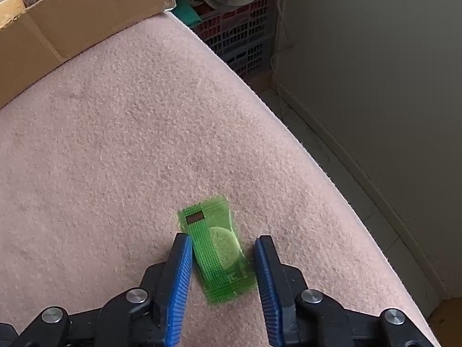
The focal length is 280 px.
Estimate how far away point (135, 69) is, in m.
0.170
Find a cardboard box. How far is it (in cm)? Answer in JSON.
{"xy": [95, 2], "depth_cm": 15.3}
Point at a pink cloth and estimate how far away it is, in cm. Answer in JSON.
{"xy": [62, 197], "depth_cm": 14.2}
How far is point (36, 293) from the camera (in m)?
0.123
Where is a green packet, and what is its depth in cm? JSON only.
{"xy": [227, 271], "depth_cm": 11.9}
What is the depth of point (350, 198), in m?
0.824
